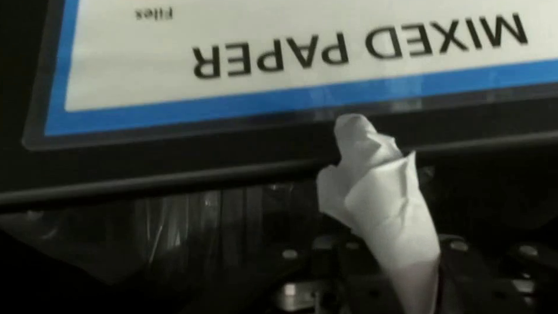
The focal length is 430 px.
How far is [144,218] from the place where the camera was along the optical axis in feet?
1.38

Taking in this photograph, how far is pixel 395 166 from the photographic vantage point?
0.14m

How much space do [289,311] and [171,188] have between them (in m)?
0.08

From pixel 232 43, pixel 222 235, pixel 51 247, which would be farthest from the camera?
pixel 222 235

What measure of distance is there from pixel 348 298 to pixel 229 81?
0.12 m

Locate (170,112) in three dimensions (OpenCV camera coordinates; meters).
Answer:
(-0.045, -0.018, 0.181)

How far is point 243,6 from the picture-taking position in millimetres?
205

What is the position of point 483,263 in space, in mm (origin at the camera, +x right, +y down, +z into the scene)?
(57, 30, 117)

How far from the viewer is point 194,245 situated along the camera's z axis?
50.2 centimetres

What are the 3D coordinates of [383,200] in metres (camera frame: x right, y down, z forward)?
(0.033, 0.014, 0.134)

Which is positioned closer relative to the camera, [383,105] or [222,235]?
[383,105]

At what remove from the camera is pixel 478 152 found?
17.3 centimetres

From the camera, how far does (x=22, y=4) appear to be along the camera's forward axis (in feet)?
0.69

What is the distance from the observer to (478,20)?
0.20 meters

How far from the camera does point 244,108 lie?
0.18 meters

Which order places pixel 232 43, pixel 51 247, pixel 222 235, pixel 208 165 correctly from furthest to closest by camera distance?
pixel 222 235, pixel 51 247, pixel 232 43, pixel 208 165

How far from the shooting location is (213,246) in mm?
528

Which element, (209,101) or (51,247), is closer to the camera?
(209,101)

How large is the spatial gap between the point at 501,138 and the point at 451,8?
0.226ft

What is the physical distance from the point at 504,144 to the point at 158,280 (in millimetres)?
383

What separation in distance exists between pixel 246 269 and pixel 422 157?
93mm

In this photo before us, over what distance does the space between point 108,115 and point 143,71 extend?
0.02 m

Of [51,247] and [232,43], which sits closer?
[232,43]
